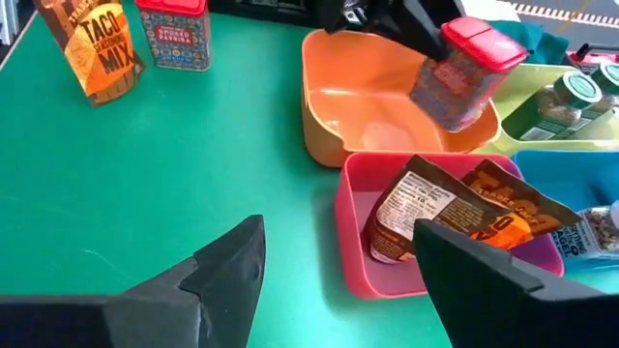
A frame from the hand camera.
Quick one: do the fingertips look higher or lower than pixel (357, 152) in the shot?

The fingertips are lower in the shot.

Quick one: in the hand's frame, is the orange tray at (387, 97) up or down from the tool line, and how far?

You need 0.3 inches up.

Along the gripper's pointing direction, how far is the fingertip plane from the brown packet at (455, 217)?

Close to 4.7 inches.

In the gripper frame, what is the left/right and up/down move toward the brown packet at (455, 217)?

Move the gripper 3.8 inches right and 2.3 inches down.

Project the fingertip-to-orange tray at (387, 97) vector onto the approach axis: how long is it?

About 13.0 inches along the axis.

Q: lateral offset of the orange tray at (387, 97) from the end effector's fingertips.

Something like 3.3 inches right.

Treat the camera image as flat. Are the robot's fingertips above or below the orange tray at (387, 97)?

In the camera image, the robot's fingertips are below the orange tray at (387, 97).

